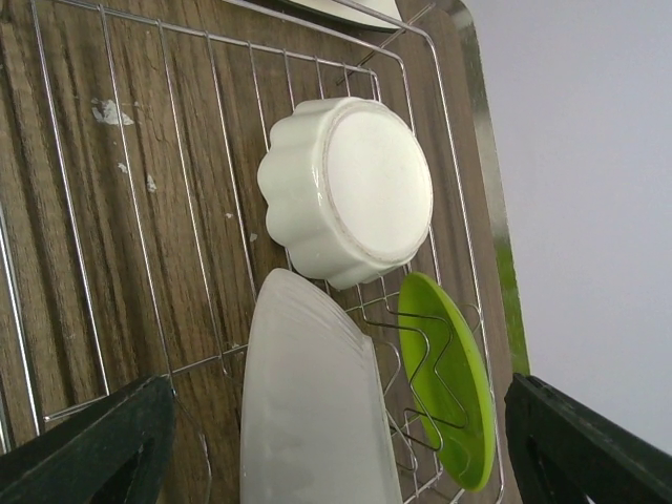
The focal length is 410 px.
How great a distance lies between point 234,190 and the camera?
28.0 centimetres

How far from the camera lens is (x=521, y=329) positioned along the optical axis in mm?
310

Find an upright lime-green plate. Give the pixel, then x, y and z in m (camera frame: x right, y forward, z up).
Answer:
(452, 390), at (0.082, 0.284, -0.096)

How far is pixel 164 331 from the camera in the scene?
0.239 m

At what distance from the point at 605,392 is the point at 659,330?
0.096m

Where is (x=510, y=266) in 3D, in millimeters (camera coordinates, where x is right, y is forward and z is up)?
(134, 310, -11)

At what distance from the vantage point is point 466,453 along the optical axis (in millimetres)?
271

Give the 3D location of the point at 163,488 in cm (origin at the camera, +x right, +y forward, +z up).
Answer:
(-9.7, 22.9, -13.4)

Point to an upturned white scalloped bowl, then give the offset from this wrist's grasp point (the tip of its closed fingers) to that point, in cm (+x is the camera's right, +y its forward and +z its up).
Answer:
(352, 189), offset (1.0, 16.2, 7.4)

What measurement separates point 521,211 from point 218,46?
1.313 ft

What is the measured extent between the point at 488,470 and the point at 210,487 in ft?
0.551

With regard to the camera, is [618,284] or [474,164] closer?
[618,284]

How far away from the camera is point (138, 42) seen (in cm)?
24.3

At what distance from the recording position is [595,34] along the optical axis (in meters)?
0.431

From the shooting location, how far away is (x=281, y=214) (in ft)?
0.822

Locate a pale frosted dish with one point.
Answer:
(310, 399)

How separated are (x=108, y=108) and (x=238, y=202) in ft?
0.307

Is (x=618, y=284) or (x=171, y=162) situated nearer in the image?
(x=171, y=162)

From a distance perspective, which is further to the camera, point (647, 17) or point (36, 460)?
point (647, 17)

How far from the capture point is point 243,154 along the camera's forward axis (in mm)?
287
